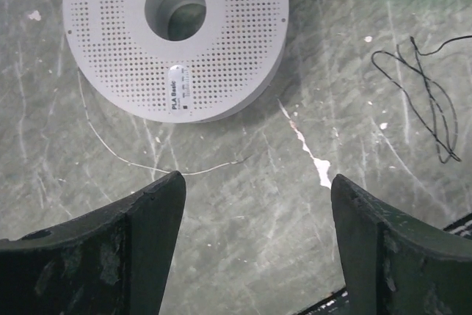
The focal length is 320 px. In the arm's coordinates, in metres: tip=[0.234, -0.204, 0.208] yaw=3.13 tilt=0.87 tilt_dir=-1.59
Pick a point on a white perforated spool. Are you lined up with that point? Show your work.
White perforated spool: at (188, 80)
Spot straight below the gripper: (263, 153)
Offset right in the image ≈ -0.067 m
Offset up in the image ≈ 0.068 m
Image right, in the arm's axes = (cos(yaw), sin(yaw)) = (cos(3.13), sin(3.13)) = (-1.000, 0.012)
Image up, in the arm's axes = (-sin(yaw), cos(yaw)) = (-0.012, -1.000)
Move = offset right × image right + offset up × image up = -0.067 × (-1.000, 0.012) + 0.068 × (-0.012, -1.000) = (0.066, -0.069) m
New position = tip + move = (0.234, -0.204) + (0.066, -0.069) = (0.300, -0.273) m
Length of the move = √(0.066² + (-0.069)²) = 0.095 m
Lined up (within 0.02 m)? 0.095 ≥ 0.02, so no
